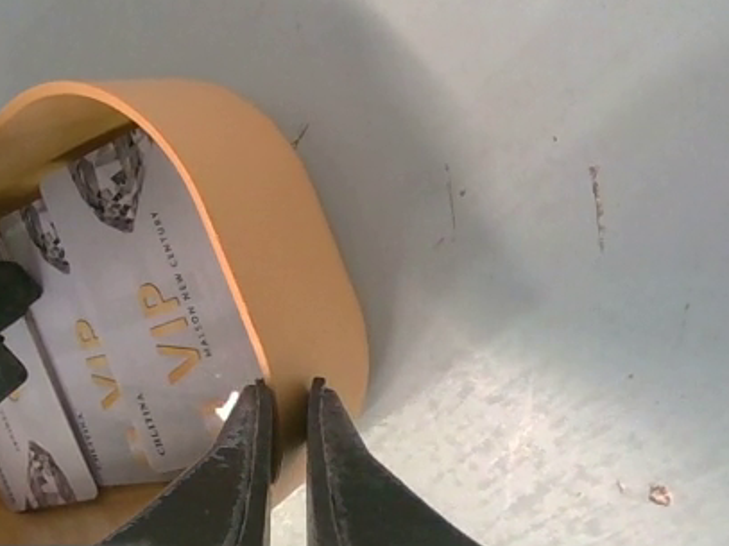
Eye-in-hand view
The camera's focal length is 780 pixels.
Distance from camera: which is greater, the surface at (251, 421) or the surface at (113, 93)? Tell me briefly.
Answer:
Looks like the surface at (113, 93).
Is the surface at (158, 228) nearer to the point the photo was taken from than the surface at (643, 537)?
Answer:
No
quick q: the surface at (470, 509) farther from cam than the surface at (677, 430)?
Answer:
Yes
